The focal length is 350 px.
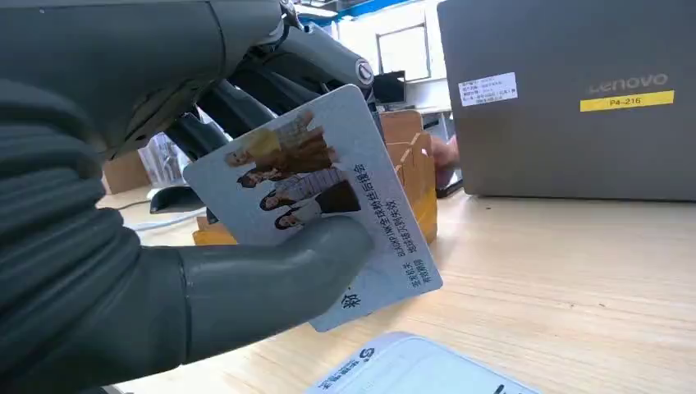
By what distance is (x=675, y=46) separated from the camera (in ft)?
1.03

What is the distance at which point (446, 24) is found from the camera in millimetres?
405

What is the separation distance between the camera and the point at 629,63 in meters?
0.33

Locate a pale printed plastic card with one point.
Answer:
[328, 206]

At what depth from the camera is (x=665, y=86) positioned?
0.33m

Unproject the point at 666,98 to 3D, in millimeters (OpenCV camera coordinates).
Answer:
(292, -99, 330)

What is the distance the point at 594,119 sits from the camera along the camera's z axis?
0.37m

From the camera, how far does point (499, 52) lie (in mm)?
389

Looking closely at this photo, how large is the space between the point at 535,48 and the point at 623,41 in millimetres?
75

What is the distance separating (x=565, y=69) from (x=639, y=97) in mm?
72

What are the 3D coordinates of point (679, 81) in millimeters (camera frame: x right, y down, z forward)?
(296, -112, 322)

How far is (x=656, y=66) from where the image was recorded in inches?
12.81

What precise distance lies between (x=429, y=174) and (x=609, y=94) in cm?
19.9

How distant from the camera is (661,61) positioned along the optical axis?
1.057ft

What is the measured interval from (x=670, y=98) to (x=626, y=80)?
40mm
